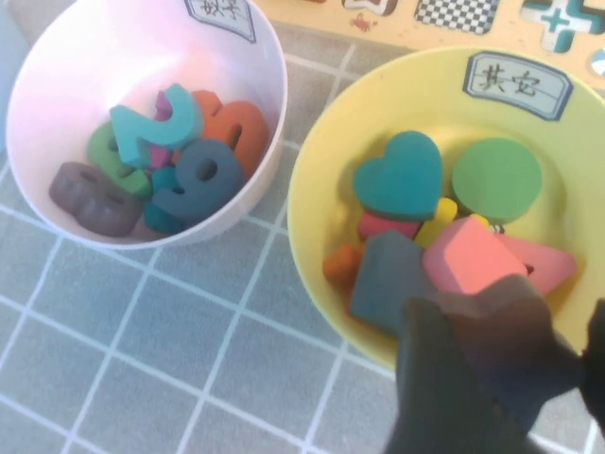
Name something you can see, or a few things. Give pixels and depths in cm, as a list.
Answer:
- teal heart (402, 174): 22.3 cm
- coral-pink block (468, 260): 20.1 cm
- dark slate block (383, 278): 20.2 cm
- green disc (496, 179): 22.7 cm

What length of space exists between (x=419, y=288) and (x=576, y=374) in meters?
0.088

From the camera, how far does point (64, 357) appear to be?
0.262 meters

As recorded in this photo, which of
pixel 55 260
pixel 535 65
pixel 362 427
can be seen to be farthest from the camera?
pixel 55 260

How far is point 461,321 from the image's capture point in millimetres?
120

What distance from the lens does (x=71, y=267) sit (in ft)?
0.895

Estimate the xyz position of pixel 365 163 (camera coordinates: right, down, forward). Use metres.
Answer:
(0.028, -0.028, 0.228)

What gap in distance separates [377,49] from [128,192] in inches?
5.15

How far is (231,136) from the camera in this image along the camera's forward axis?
25.6cm

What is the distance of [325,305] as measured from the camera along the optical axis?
0.661 feet

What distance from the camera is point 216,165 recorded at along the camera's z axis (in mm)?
246

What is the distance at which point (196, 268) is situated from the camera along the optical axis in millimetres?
259

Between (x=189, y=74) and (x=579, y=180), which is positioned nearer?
(x=579, y=180)

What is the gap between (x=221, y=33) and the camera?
26.0 centimetres

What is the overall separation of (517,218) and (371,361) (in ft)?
0.267

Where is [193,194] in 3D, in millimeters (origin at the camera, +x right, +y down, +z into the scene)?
(-42, -16, 238)

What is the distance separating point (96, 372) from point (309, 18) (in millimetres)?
190

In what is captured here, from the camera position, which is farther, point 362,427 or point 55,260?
point 55,260
